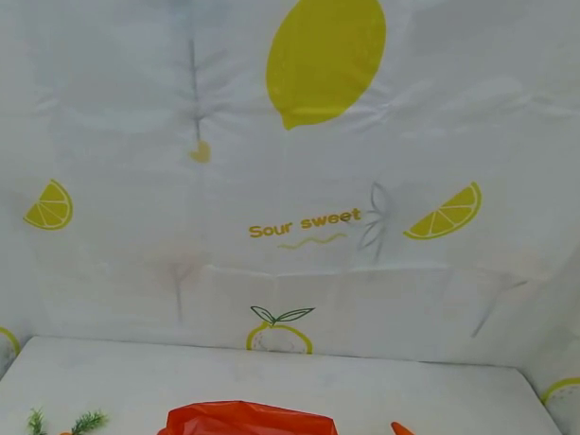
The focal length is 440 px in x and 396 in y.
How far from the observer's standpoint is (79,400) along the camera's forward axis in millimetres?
710

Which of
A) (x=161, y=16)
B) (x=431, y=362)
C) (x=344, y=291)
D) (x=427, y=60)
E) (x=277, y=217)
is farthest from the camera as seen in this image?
(x=431, y=362)

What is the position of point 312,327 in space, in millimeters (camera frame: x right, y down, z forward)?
(42, 229, 828)

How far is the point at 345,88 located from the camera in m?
0.57

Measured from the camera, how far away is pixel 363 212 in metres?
0.68

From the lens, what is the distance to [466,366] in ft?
2.95

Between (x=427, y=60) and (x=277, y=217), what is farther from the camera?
(x=277, y=217)

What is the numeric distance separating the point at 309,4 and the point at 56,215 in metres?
0.48

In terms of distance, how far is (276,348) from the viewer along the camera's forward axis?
880 millimetres

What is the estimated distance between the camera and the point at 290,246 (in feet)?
2.31

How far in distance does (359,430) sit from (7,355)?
0.69 m

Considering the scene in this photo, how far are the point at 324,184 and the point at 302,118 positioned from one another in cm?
11.2

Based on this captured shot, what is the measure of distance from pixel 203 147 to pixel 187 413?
1.383 feet

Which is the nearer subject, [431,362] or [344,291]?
[344,291]

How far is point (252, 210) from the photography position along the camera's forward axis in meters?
0.67

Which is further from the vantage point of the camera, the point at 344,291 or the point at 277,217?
the point at 344,291

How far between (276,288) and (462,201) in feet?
1.06

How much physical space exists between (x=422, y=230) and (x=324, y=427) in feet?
1.19

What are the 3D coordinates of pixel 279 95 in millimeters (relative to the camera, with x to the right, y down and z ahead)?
(-15, -167, 566)

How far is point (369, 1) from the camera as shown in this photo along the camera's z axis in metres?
0.53

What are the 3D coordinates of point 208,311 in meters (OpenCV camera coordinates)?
(-0.151, 0.195, 0.801)

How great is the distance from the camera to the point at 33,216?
26.06 inches

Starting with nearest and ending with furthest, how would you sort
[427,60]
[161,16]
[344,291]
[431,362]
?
[161,16]
[427,60]
[344,291]
[431,362]
